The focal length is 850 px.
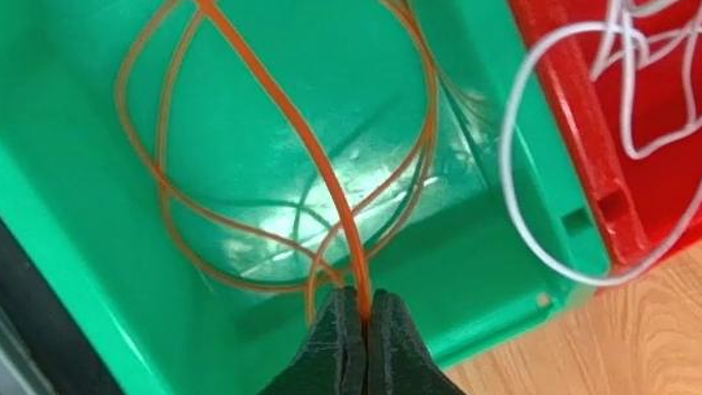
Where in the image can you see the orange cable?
[285,107]

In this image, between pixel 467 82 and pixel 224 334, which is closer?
pixel 467 82

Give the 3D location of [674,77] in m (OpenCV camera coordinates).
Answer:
(0.105, -0.039, 0.272)

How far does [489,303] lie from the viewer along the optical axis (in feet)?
0.829

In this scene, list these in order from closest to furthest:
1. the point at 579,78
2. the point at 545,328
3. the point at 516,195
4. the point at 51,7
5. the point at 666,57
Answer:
the point at 579,78 → the point at 516,195 → the point at 51,7 → the point at 666,57 → the point at 545,328

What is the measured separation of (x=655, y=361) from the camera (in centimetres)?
32.1

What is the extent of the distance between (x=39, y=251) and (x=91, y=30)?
0.088 metres

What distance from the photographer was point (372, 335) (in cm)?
12.0

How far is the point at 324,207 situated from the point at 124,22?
8.5 centimetres

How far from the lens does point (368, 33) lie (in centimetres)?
26.1

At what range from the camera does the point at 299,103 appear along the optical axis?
266 millimetres

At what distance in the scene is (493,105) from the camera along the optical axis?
0.199m

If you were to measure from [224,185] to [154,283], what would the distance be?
0.167 ft

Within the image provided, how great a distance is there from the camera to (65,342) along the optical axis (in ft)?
0.983

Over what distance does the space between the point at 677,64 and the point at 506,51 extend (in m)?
0.111

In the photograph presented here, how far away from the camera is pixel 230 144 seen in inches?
10.53

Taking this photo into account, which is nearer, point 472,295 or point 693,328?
point 472,295

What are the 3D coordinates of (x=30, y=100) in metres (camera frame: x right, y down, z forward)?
(-0.078, -0.024, 0.208)
